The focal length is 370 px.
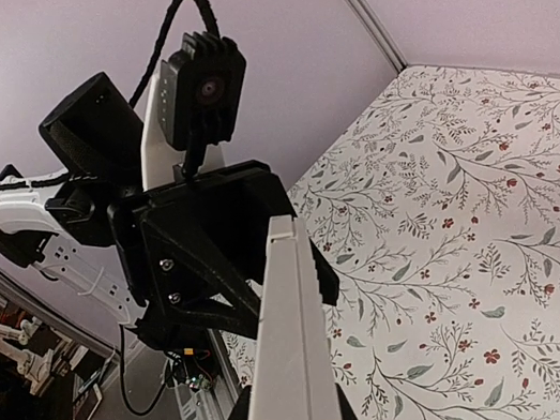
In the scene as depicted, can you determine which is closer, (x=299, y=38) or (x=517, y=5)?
(x=517, y=5)

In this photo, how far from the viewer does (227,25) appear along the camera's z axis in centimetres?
68.4

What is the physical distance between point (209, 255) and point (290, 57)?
70.0cm

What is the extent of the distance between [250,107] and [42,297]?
648mm

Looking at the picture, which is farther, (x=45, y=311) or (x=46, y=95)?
(x=45, y=311)

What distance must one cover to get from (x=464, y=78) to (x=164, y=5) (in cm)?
60.7

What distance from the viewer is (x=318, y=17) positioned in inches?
29.50

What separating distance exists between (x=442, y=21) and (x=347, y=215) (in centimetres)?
43.3

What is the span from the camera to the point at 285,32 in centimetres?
73.4

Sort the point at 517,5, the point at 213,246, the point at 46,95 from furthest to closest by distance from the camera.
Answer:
the point at 46,95 > the point at 517,5 > the point at 213,246

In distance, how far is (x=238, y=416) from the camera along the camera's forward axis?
0.244ft

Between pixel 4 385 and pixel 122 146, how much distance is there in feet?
14.291

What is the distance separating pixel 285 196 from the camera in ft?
0.640

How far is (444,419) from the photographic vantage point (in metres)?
0.299

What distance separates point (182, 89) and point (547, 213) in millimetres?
416

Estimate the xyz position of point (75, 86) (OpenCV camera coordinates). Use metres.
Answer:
(-0.401, -0.242, 0.612)

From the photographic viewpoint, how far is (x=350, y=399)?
1.273ft

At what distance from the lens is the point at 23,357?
3.571ft

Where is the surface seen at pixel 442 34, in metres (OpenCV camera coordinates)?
(0.331, -0.359, 0.638)

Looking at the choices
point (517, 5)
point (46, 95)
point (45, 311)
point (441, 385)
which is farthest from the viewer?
point (45, 311)

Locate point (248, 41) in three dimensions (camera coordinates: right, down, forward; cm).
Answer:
(-6.6, -35.4, 71.2)

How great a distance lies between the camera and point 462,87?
608 millimetres

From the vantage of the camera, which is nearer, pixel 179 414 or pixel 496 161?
pixel 496 161
